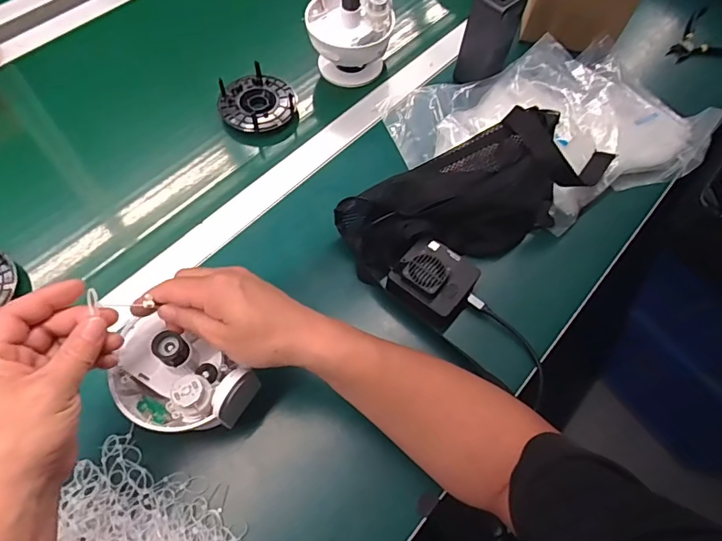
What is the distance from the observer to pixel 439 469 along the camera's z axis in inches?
15.65

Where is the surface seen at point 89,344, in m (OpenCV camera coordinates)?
(-0.188, 0.051, 0.326)

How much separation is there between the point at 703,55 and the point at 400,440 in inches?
23.50

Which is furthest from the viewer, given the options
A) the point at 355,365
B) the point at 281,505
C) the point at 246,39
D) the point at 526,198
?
the point at 246,39

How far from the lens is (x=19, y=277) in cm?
51.2

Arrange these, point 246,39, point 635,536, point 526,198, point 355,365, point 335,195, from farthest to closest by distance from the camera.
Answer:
point 246,39 > point 335,195 > point 526,198 > point 355,365 > point 635,536

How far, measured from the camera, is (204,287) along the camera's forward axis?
355mm

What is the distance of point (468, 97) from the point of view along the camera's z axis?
61.7 cm

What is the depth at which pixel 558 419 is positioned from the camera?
1.234 m

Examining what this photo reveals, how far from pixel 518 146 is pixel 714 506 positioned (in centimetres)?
120.6

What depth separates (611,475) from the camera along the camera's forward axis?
13.44 inches

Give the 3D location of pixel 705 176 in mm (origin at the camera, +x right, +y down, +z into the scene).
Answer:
(405, -111, 557)

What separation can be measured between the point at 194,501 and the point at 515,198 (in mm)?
433

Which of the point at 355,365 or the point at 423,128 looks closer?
the point at 355,365

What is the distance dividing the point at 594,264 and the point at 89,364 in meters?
0.470

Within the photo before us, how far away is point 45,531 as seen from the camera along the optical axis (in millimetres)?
298

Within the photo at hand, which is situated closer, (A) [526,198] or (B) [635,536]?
(B) [635,536]

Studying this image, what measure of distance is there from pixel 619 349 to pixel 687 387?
132mm

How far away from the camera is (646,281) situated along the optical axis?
827mm

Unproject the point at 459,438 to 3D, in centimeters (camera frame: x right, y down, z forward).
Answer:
(7.9, 13.4, 37.8)

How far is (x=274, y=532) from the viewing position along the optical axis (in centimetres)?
41.2

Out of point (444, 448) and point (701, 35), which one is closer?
point (444, 448)

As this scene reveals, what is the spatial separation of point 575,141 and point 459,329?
0.266 m
